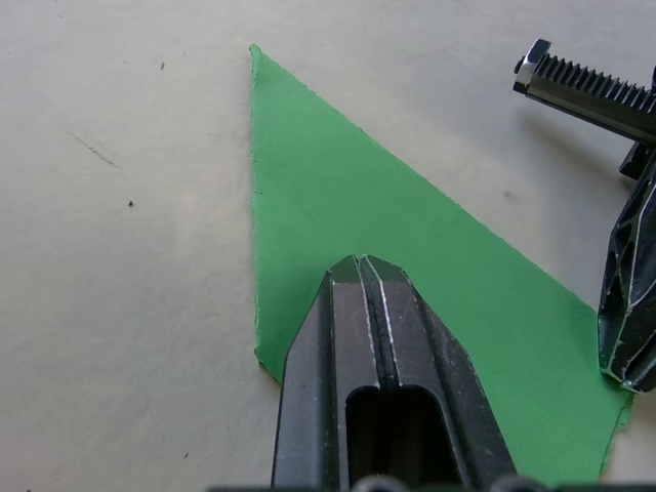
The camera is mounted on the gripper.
Q: Given 4 centimetres, is the surface at (260,257) nearer the camera than that?
A: no
Q: Given 5 centimetres, is the surface at (98,297) nearer the camera than that?
A: no
Q: Given 4 centimetres, is the surface at (68,408) nearer the camera than that?
A: no
Q: Given 20 centimetres, is the surface at (236,162) nearer the camera than that?
A: yes
Q: Given 5 centimetres, is the surface at (448,372) nearer the camera than that?
A: no
Q: Given 7 centimetres, is the surface at (514,235) nearer the camera than that?
A: no
Q: I want to know how far the surface at (183,241) is from the camera.
A: roughly 10.0 centimetres
